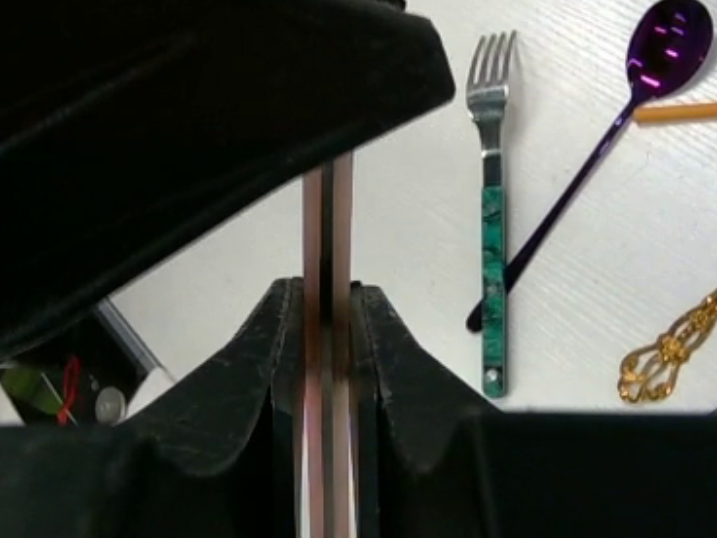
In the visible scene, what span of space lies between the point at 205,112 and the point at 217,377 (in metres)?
0.03

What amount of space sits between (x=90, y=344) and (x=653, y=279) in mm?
394

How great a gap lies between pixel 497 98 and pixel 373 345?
343 mm

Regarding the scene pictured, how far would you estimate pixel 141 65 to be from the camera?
0.09m

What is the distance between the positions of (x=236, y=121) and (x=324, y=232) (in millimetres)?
36

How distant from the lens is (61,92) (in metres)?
0.09

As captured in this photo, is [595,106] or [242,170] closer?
[242,170]

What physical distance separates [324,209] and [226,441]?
0.06 m

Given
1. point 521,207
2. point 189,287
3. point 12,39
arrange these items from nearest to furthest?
point 12,39 < point 521,207 < point 189,287

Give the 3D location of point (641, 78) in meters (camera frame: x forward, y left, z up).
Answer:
(0.391, -0.145, 0.097)

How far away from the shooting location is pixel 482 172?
44.3 centimetres

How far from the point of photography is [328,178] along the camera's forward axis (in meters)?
0.13

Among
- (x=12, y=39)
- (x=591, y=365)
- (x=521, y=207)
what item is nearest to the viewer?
(x=12, y=39)

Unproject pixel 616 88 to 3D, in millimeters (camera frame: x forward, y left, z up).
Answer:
(412, -139, 98)

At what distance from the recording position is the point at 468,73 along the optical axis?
45.7 centimetres

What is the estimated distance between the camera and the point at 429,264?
0.46 meters

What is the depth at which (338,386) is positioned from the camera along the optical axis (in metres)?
0.14

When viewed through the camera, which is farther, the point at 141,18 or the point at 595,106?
the point at 595,106

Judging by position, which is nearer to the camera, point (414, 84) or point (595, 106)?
point (414, 84)

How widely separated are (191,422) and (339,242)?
0.194ft

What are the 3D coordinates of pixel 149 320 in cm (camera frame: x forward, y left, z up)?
(56.1, 15.3, -3.7)

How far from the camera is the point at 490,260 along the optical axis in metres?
0.42

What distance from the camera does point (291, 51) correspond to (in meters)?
0.10
